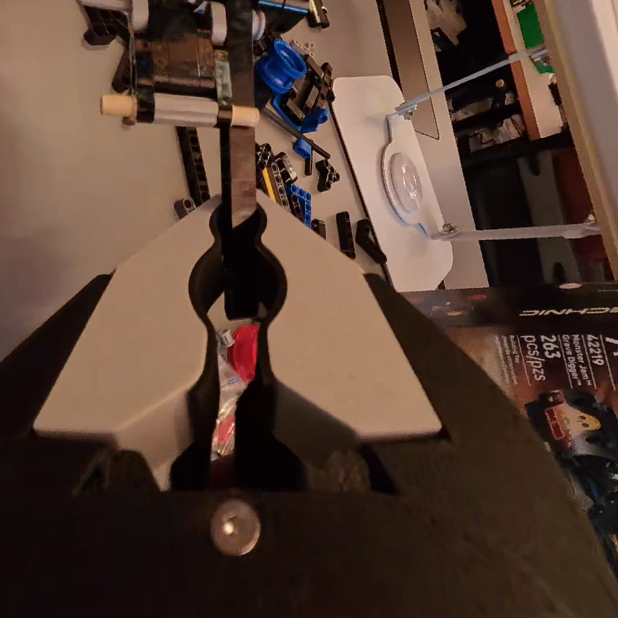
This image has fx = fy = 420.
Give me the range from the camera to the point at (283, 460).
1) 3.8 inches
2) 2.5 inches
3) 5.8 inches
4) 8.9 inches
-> 4
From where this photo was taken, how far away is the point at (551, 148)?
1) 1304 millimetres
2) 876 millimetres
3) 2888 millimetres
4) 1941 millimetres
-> 1
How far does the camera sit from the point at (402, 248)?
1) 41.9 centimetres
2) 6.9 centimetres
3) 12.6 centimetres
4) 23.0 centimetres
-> 1
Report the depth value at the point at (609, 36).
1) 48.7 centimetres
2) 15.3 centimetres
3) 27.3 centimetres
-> 3
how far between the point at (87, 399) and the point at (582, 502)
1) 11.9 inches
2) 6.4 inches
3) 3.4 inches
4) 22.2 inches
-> 1
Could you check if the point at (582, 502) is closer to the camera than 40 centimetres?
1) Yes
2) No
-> 1
